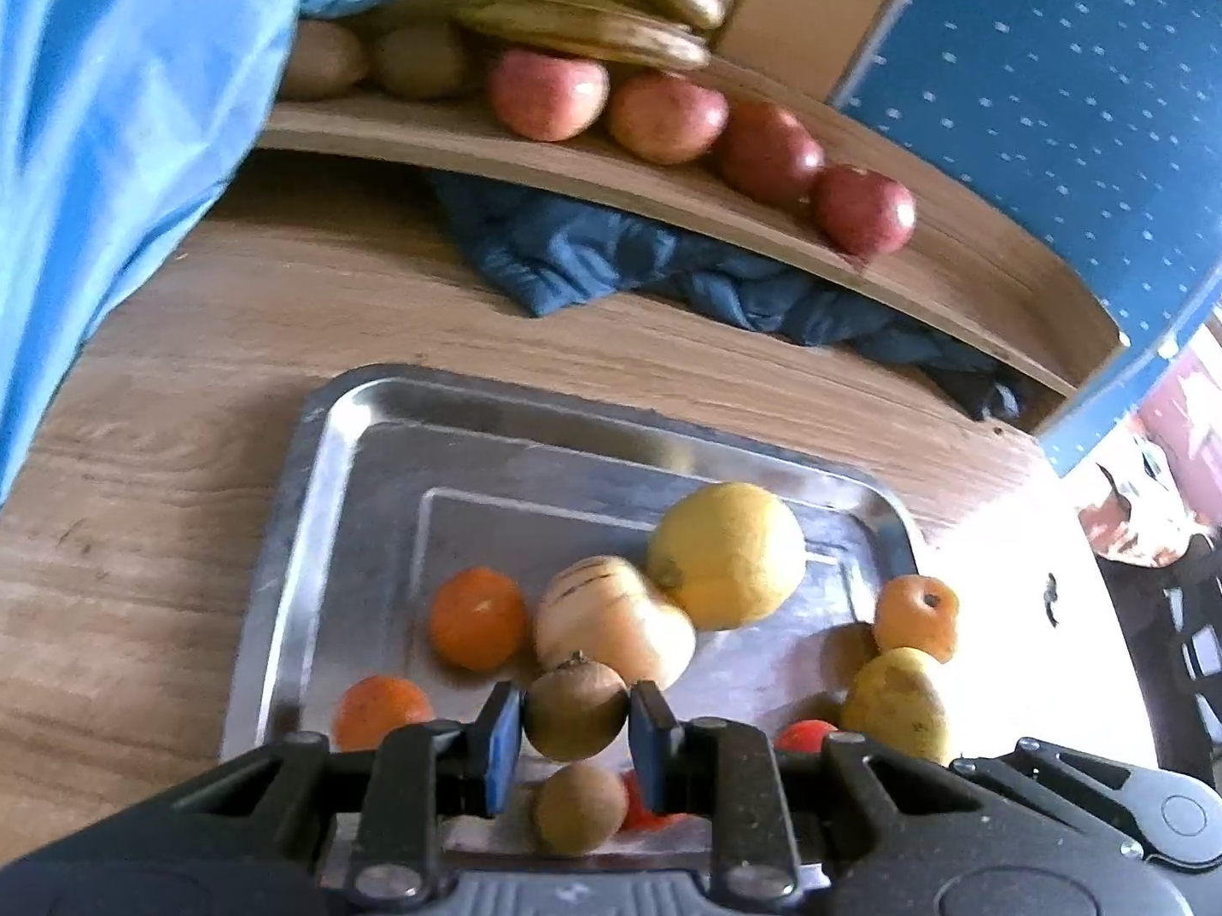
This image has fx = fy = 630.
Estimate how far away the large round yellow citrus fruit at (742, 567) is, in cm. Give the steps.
True size ≈ 5.3 cm
Edge pixels: (681, 501), (779, 606)
Apparent size = √((779 - 681)² + (606 - 501)²) = 144 px
Depth = focal length × true size / apparent size = 630 × 5.3 / 144 = 23.2 cm
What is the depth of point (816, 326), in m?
0.383
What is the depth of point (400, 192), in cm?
33.9
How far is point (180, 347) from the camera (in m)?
0.239
